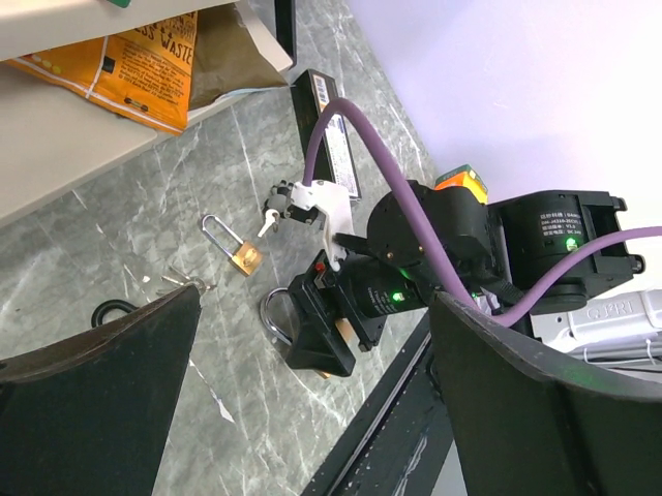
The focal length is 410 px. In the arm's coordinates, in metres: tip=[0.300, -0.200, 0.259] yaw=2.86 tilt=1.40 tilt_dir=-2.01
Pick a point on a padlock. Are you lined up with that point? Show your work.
Padlock: pixel (246, 257)
Going straight down, the gripper lands at: (119, 375)
Offset right in the image ≈ 0.092 m
Offset up in the image ≈ 0.128 m
Image right, in the arm's axes = (cos(yaw), sin(yaw)) = (cos(2.86), sin(2.86)) = (-0.961, 0.278)
Image up, in the arm's axes = (-sin(yaw), cos(yaw)) = (-0.278, -0.961)
Move = offset right × image right + offset up × image up = 0.092 × (-0.961, 0.278) + 0.128 × (-0.278, -0.961) = (-0.124, -0.097) m
New position = tip + move = (0.300, -0.200) + (-0.124, -0.097) = (0.176, -0.297) m
Distance to move = √((-0.124)² + (-0.097)²) = 0.157 m
Lined up (within 0.02 m)? 0.157 ≥ 0.02, so no
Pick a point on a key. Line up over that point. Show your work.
Key: pixel (272, 216)
Going straight down, the gripper lands at: (119, 375)
Offset right in the image ≈ 0.119 m
Offset up in the image ≈ 0.189 m
Image right, in the arm's axes = (cos(yaw), sin(yaw)) = (cos(2.86), sin(2.86)) = (-0.961, 0.278)
Image up, in the arm's axes = (-sin(yaw), cos(yaw)) = (-0.278, -0.961)
Move = offset right × image right + offset up × image up = 0.119 × (-0.961, 0.278) + 0.189 × (-0.278, -0.961) = (-0.167, -0.149) m
New position = tip + move = (0.300, -0.200) + (-0.167, -0.149) = (0.133, -0.349) m
Distance to move = √((-0.167)² + (-0.149)²) = 0.224 m
Already lined up (within 0.02 m)? 0.224 ≥ 0.02, so no
